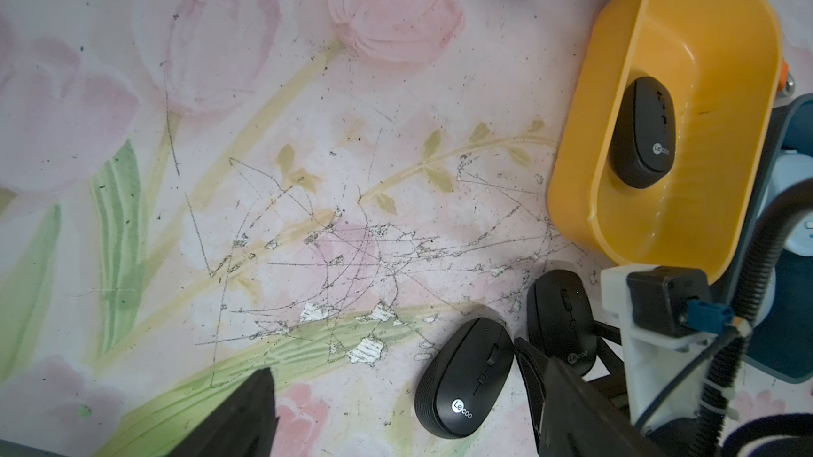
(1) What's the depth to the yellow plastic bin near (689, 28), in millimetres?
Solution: Roughly 308 millimetres.
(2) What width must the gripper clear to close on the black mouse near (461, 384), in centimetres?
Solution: Best guess: 5.9 centimetres.
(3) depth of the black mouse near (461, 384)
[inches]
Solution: Roughly 9.6 inches.
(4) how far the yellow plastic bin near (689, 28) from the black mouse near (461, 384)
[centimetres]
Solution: approx 38.0 centimetres
